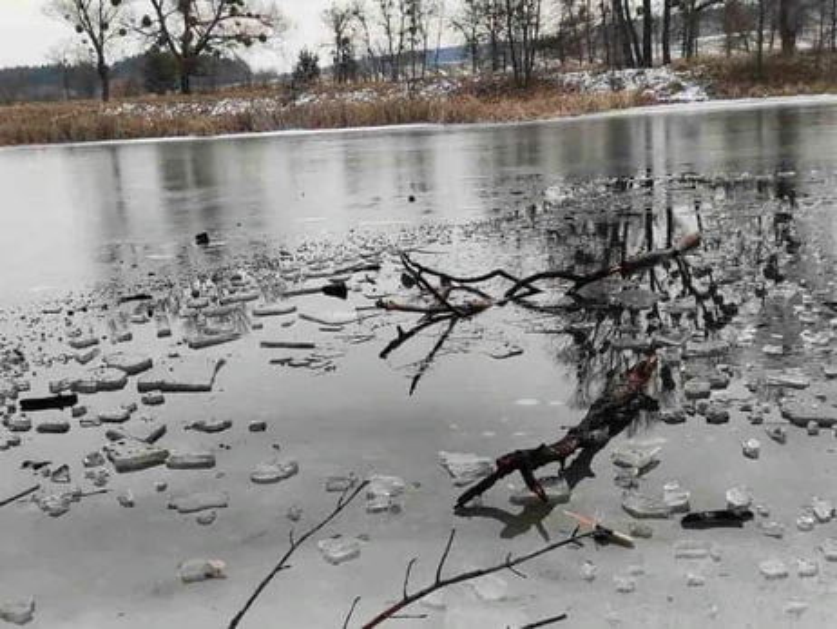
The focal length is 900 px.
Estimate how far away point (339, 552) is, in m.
2.458
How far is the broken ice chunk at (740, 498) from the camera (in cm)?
258.2
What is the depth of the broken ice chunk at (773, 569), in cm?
220.9
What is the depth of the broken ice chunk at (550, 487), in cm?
269.1
